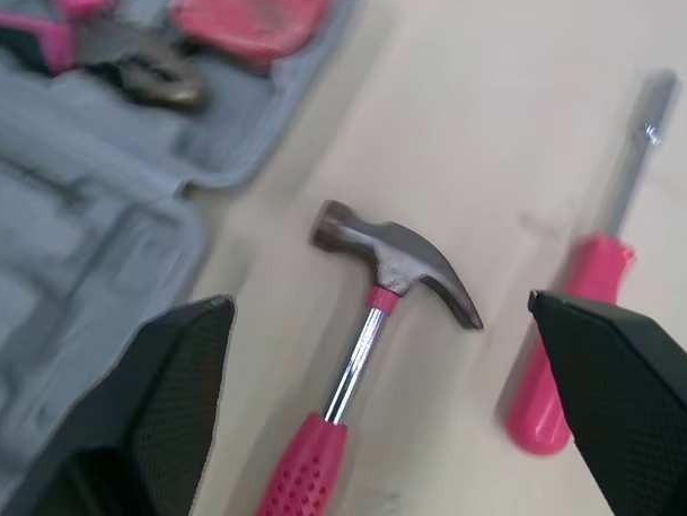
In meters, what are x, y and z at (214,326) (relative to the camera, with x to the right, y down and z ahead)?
(-0.026, 0.014, 0.088)

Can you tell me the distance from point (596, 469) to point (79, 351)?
0.160 metres

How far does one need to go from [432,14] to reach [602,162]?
0.098 metres

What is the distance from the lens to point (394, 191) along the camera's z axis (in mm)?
180

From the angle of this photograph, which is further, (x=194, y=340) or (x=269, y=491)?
(x=269, y=491)

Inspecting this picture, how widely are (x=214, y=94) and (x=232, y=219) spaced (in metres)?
0.051

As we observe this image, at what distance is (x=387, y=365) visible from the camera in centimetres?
16.7

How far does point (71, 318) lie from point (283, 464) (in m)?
0.092

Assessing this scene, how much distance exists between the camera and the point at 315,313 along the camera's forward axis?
16.9cm

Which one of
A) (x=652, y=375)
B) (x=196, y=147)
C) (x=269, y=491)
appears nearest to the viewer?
(x=652, y=375)

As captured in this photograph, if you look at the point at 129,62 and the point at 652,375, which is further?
the point at 129,62

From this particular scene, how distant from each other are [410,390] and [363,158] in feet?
0.306

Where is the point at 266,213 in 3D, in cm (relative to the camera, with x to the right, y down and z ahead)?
(-3.0, -1.7, 17.5)

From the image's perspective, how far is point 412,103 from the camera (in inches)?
7.43

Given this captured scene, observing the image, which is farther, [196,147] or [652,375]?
[196,147]

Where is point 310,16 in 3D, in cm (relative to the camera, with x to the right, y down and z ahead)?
(-1.3, -9.4, 17.3)

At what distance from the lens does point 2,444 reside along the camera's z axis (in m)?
0.148

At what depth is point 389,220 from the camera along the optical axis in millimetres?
178

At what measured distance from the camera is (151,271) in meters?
0.163

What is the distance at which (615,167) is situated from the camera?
7.33 inches

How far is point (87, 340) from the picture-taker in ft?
0.515

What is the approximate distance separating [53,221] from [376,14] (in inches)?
6.20

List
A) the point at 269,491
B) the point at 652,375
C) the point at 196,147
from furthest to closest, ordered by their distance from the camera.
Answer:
the point at 196,147 → the point at 269,491 → the point at 652,375
